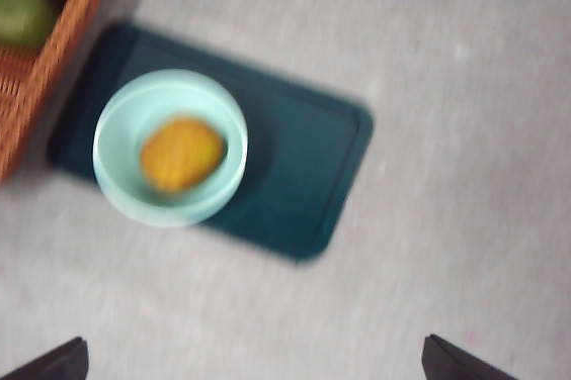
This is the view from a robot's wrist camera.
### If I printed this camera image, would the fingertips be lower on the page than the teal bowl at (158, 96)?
yes

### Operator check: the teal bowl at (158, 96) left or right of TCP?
left

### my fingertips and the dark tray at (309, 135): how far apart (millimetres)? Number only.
321

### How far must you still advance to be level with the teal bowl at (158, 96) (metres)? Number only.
0.290

